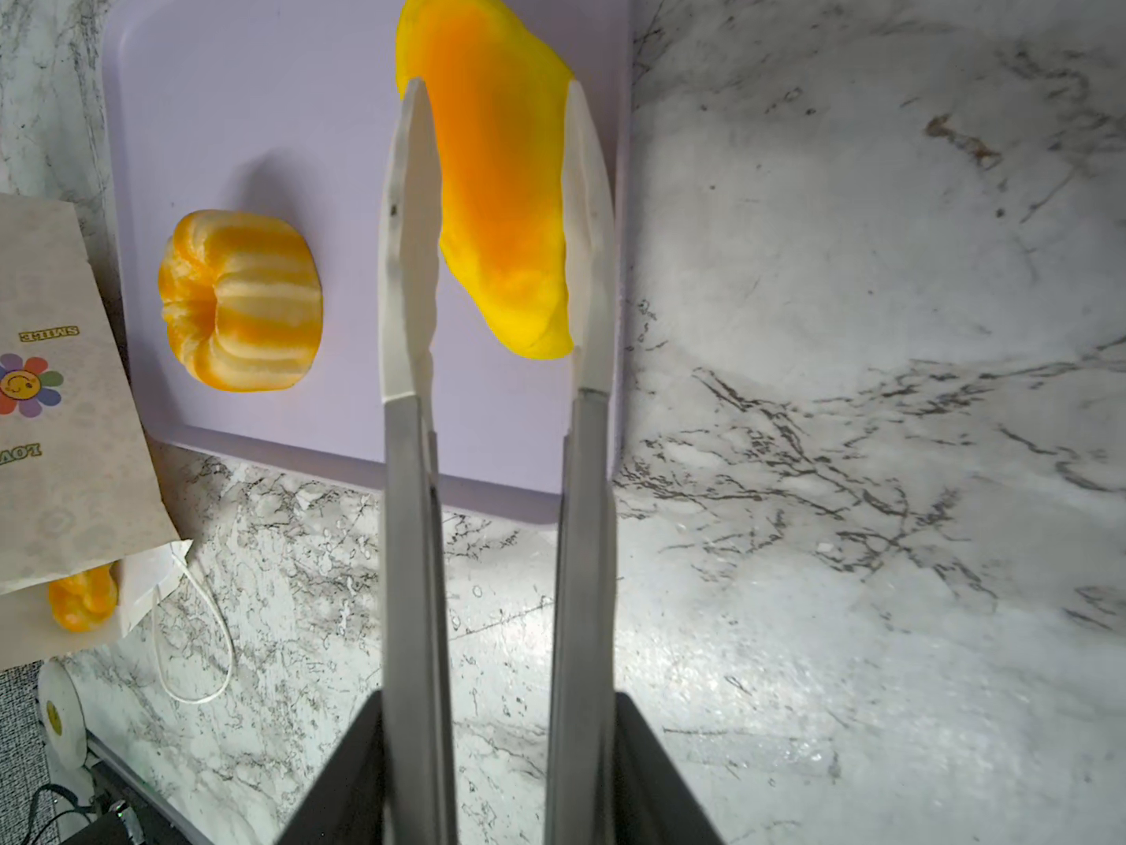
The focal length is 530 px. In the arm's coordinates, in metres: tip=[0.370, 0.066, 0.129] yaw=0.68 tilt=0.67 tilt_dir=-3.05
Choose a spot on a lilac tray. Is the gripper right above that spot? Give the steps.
Lilac tray: at (245, 57)
Spot straight below the gripper: (677, 535)
Error right in the picture ≈ -0.240 m
Error up in the picture ≈ 0.216 m
Picture right, in the arm's axes = (cos(yaw), sin(yaw)) = (cos(0.68), sin(0.68)) = (0.778, 0.629)
Picture up, in the arm's axes = (-sin(yaw), cos(yaw)) = (-0.629, 0.778)
Move = error right × picture right + error up × picture up = -0.240 × (0.778, 0.629) + 0.216 × (-0.629, 0.778) = (-0.323, 0.017) m
Target = tip + move = (0.370, 0.066) + (-0.323, 0.017) = (0.047, 0.083) m
Length of the move = √((-0.323)² + 0.017²) = 0.323 m
Lined up (within 0.02 m)? 0.323 ≥ 0.02, so no
